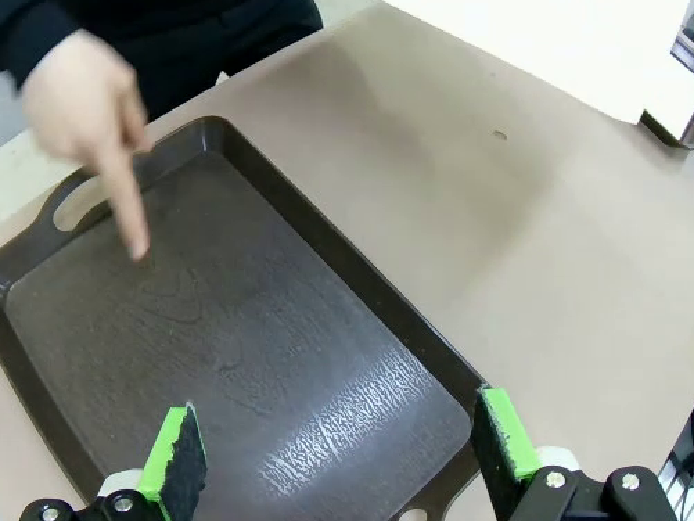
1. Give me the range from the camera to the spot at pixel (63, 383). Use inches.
13.8 inches
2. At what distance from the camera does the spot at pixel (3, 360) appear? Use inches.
12.8 inches
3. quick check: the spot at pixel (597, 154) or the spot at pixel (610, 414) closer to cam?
The spot at pixel (610, 414)
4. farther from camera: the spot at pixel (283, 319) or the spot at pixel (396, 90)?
The spot at pixel (396, 90)
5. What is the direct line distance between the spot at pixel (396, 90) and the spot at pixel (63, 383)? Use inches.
17.4 inches
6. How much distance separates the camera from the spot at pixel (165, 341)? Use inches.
14.9 inches
